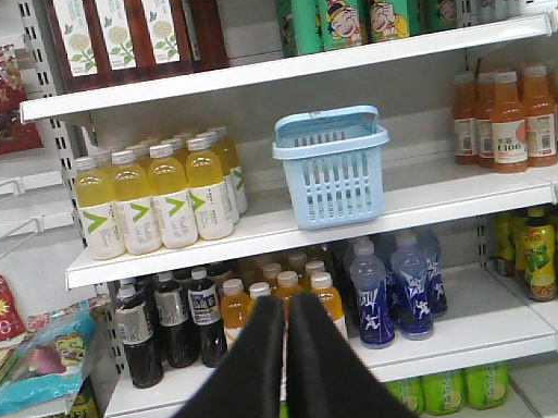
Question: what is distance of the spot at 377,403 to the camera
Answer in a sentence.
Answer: That's 7.8 cm.

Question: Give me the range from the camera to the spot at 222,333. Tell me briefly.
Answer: About 110.9 cm from the camera.

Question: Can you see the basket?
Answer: Yes

